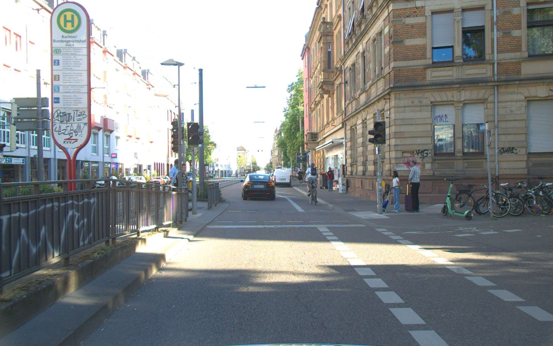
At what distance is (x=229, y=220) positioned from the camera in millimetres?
14143

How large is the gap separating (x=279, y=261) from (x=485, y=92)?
48.5 feet

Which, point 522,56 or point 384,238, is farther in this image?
point 522,56

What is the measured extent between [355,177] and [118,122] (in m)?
43.1

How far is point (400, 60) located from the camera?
19.8m

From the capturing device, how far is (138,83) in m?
70.6

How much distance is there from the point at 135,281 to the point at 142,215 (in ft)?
9.35

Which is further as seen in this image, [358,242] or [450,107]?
[450,107]

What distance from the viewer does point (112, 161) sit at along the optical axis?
58958mm

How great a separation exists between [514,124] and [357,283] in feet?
50.7

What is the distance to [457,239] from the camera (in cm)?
996

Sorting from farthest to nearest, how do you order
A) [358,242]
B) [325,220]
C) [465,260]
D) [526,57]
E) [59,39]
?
[526,57] → [325,220] → [358,242] → [465,260] → [59,39]

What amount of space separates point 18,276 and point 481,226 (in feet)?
35.3

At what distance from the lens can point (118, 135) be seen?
202ft

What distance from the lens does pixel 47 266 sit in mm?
4862

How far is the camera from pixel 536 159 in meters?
18.7

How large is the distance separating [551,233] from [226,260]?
753 cm

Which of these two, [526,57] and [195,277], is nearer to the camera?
[195,277]

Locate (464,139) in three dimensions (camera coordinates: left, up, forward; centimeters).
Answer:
(-758, 127, 1878)

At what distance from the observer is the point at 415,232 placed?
11.0m

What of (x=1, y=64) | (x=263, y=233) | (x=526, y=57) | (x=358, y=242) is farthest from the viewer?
(x=1, y=64)

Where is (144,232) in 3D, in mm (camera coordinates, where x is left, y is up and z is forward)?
(2626, -1127, 9328)

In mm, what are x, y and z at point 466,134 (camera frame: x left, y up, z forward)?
(-8116, 1587, 19848)
